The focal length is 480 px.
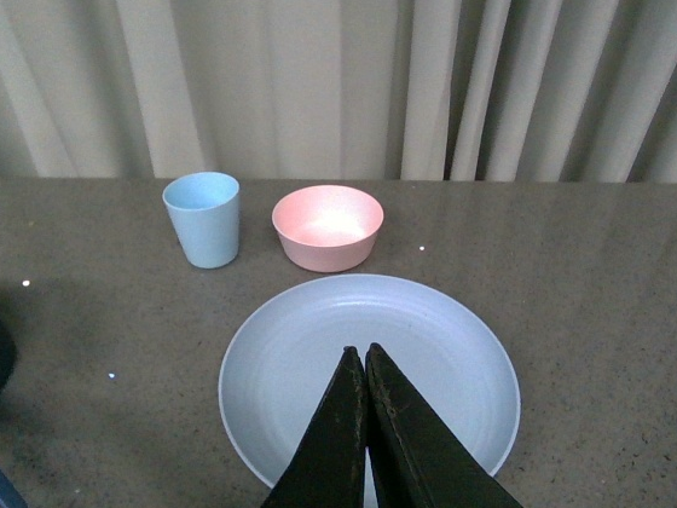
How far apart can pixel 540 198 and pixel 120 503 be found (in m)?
0.587

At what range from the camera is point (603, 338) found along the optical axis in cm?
44.5

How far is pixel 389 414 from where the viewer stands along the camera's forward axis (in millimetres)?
77

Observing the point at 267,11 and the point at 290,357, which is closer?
the point at 290,357

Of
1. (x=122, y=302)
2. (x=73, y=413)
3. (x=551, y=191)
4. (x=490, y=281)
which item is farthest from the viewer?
(x=551, y=191)

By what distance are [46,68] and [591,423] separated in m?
0.695

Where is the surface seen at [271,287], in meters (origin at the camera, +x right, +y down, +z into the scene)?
(-0.069, 0.034, 0.496)

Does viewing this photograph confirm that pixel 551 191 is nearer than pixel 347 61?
No

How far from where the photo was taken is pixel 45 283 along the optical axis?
49.7 centimetres

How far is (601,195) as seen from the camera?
0.663 meters

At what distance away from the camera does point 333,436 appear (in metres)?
0.072

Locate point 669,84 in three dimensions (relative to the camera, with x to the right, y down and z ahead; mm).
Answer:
(424, -218, 623)

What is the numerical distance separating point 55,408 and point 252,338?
164mm

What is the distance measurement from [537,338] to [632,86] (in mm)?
389

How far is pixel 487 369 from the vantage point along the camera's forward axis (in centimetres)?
38.5

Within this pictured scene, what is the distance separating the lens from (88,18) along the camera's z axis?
57.1 centimetres

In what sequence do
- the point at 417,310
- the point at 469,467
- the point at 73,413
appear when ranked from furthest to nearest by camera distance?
the point at 417,310, the point at 73,413, the point at 469,467

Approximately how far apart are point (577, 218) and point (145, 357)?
0.527m

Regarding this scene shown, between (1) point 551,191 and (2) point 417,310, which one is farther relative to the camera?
(1) point 551,191

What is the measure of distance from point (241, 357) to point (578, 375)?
282 millimetres

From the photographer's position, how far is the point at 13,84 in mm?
596

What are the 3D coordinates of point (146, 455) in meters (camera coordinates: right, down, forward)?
(-0.139, 0.146, 0.344)

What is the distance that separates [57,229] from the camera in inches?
22.88
